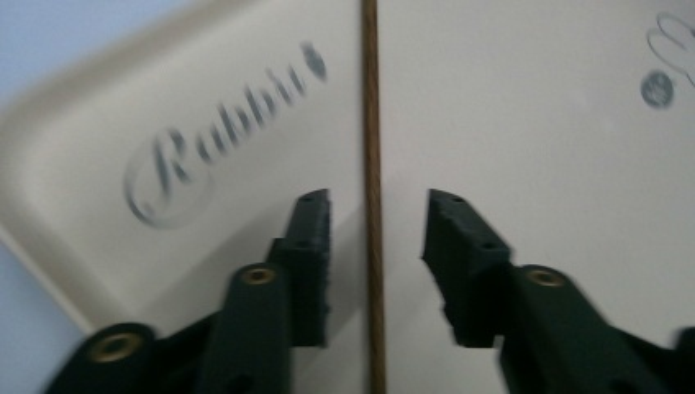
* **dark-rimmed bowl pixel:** not in the image
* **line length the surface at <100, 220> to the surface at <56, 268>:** 0.020 meters
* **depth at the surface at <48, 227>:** 0.119 meters
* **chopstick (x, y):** <371, 123>
